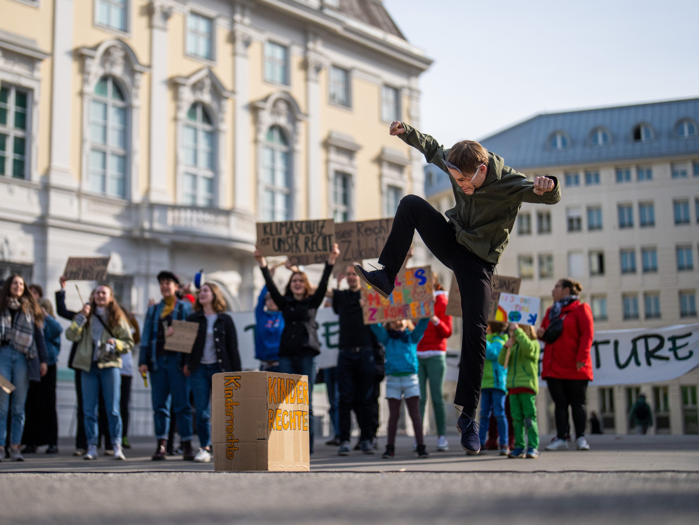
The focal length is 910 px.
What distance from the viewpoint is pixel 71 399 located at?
2156 centimetres

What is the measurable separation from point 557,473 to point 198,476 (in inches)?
66.7

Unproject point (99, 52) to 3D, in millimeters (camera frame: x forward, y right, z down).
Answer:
(25438, -6988, -5881)

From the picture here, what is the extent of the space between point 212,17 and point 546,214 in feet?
118

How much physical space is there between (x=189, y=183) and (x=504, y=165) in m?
23.2

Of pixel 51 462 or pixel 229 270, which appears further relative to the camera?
pixel 229 270

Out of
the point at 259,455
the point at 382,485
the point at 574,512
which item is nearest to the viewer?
the point at 574,512

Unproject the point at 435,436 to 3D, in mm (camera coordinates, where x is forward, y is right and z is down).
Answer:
(15109, 1433, 2896)

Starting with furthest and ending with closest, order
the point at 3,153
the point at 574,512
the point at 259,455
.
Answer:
the point at 3,153 → the point at 259,455 → the point at 574,512

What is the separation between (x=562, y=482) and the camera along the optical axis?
3.83m

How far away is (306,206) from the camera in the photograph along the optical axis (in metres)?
30.9

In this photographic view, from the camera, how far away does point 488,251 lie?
5180 millimetres

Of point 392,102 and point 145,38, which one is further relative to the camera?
point 392,102

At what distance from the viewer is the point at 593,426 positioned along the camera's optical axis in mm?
35062

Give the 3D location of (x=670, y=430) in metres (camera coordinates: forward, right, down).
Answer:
(52.41, 18.54, 9.68)

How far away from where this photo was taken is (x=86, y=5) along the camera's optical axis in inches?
992

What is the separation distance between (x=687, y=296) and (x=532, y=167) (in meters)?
12.9

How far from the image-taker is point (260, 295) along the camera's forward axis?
10609mm

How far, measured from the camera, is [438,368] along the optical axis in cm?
1041

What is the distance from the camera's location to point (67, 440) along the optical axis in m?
14.9

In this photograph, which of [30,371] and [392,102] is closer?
[30,371]

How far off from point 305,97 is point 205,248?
7.29m

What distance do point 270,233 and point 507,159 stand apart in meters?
51.5
